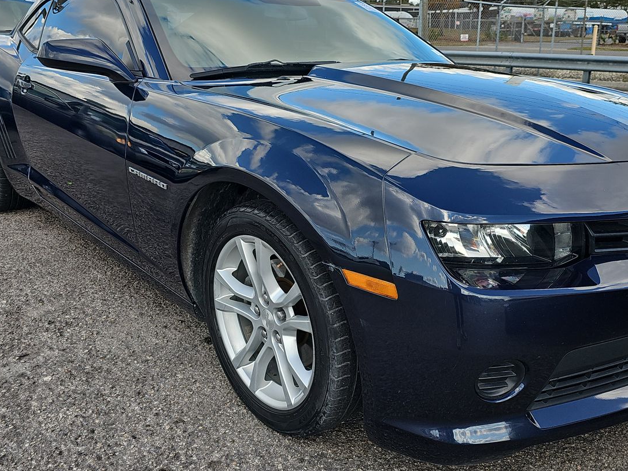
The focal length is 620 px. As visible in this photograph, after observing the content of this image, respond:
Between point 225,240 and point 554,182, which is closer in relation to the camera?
point 554,182

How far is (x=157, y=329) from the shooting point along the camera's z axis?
9.02ft

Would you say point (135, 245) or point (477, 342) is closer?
point (477, 342)

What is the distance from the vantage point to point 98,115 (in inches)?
104

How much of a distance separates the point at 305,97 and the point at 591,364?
1.23 meters

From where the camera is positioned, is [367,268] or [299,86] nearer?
[367,268]

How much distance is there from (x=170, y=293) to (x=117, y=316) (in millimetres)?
545

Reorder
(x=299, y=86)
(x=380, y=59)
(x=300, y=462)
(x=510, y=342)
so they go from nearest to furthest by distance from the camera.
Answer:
(x=510, y=342) < (x=300, y=462) < (x=299, y=86) < (x=380, y=59)

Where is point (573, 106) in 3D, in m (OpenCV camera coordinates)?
(0.91, -0.45, 2.08)

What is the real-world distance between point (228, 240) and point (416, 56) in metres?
1.61

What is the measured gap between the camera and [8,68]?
147 inches

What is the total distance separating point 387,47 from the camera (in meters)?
3.08

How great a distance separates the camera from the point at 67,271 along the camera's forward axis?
11.1 feet

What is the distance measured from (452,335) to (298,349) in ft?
2.00

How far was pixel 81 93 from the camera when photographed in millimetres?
2803

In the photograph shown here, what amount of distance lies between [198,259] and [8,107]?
206 centimetres

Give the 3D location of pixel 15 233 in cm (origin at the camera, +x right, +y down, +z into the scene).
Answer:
(-180, -2, 396)

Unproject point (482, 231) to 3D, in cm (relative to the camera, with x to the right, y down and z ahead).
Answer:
(40, -1, 146)

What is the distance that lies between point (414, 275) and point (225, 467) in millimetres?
873

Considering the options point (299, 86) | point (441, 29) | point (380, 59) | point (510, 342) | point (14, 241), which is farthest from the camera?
point (441, 29)

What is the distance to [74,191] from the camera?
3.04 m

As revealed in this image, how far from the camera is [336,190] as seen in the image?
64.1 inches

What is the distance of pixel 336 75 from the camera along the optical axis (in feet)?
7.94
